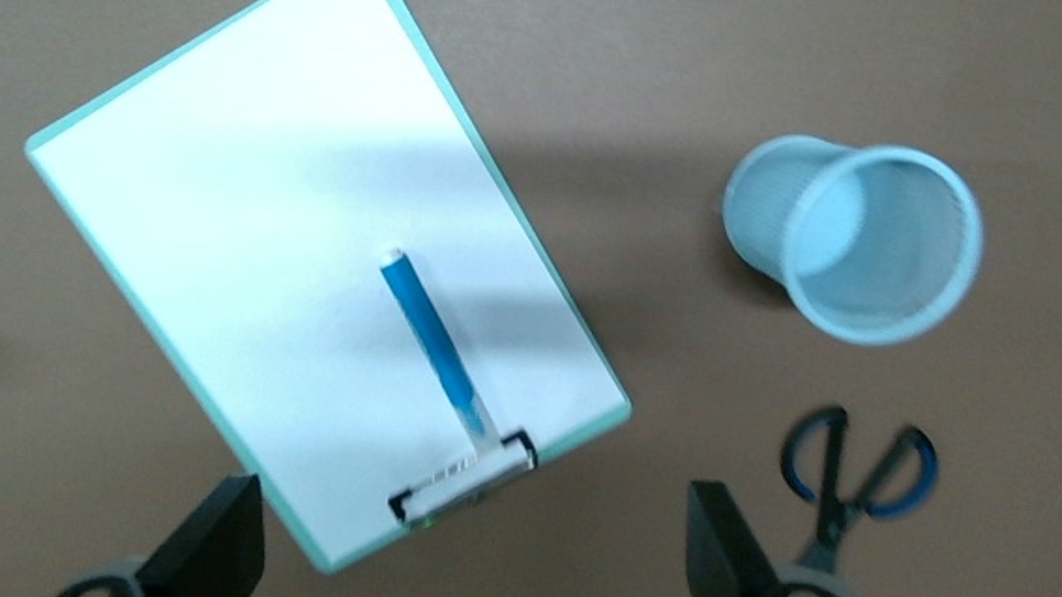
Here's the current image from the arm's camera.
The span of the clipboard from edge to edge is 22.1 cm.
The camera is separated from the clipboard by 40.2 cm.
Going straight from the clipboard near column 244, row 180 to the blue marker near column 401, row 277 covers 10.3 cm.
From where the picture was taken, the blue marker is about 40.2 cm away.
